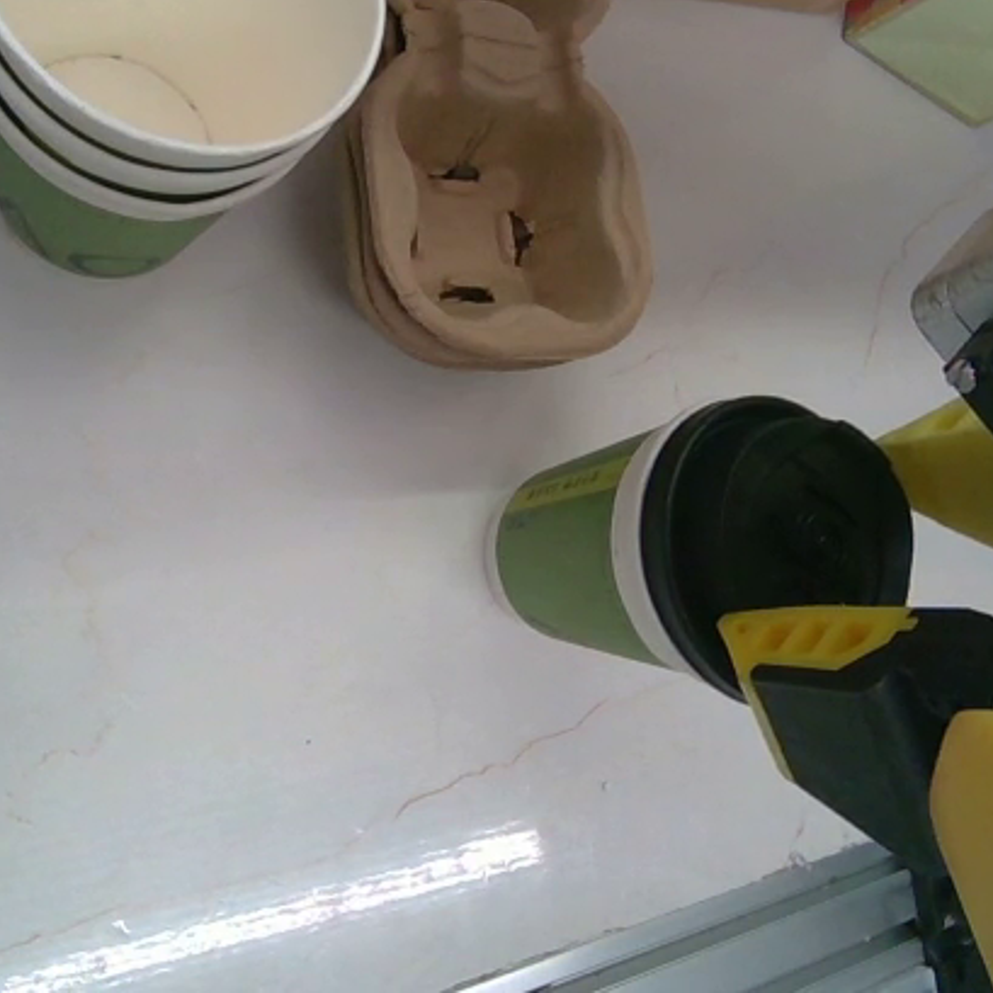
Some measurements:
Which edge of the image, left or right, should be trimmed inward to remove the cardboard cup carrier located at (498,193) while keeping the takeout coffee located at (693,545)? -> left
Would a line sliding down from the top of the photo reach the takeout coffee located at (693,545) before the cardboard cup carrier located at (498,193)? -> no
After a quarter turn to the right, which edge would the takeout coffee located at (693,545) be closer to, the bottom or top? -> bottom
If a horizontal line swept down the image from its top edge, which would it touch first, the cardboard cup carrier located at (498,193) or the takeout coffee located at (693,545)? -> the cardboard cup carrier
